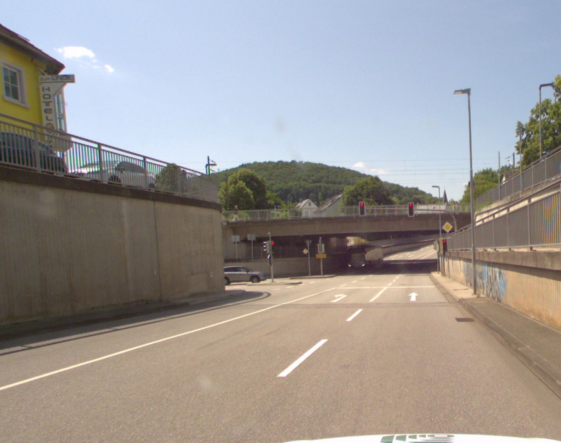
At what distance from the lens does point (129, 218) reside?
18050mm

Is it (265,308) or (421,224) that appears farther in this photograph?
(421,224)

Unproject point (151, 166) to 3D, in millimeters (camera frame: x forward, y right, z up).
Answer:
(19784, -4545, 1989)

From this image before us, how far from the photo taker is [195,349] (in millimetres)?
8962

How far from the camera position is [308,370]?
6.61m

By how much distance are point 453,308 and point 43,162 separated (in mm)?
12404

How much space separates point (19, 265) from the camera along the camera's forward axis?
44.8ft

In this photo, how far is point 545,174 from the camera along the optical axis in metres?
19.1

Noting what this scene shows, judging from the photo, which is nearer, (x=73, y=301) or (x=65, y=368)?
(x=65, y=368)

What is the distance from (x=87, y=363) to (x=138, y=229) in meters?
10.5

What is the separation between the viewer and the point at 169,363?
7.84 metres

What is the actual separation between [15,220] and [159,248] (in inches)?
250

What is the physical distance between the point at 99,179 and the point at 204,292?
26.1 feet

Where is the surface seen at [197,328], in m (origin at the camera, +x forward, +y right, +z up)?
(11.94, -1.88, -2.64)

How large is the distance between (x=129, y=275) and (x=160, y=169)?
4785 millimetres

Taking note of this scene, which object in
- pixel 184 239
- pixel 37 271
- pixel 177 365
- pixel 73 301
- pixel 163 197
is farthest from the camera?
pixel 184 239

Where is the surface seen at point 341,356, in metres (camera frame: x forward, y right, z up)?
(7.35, 1.03, -2.20)

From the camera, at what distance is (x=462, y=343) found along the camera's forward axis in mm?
7673

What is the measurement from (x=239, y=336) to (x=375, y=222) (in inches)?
1753

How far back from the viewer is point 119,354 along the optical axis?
885 centimetres

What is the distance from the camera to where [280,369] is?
665cm

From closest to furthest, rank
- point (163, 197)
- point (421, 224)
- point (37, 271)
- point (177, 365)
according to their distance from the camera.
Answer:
point (177, 365), point (37, 271), point (163, 197), point (421, 224)

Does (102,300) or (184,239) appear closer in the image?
(102,300)
